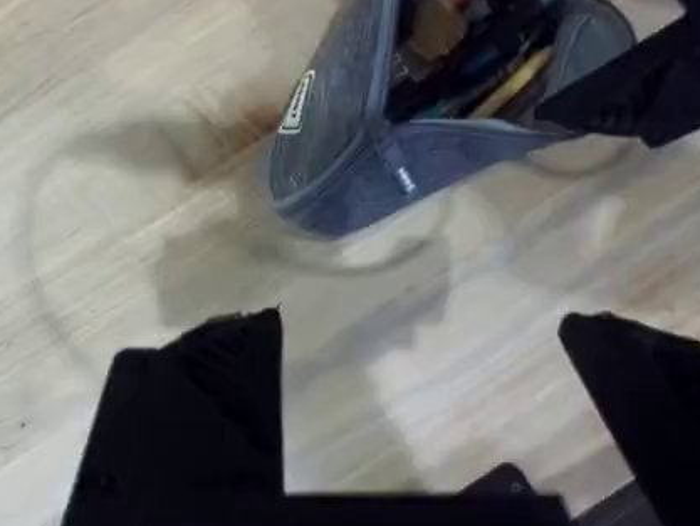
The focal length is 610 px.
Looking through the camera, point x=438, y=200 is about 42.6 centimetres away.
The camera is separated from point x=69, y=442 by 38.5 centimetres.
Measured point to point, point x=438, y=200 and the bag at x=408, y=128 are 11.2 centimetres apart.
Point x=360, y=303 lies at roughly 42.1 centimetres from the camera.
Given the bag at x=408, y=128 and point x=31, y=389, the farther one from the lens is point x=31, y=389.
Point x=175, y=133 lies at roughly 38.1 centimetres from the camera.
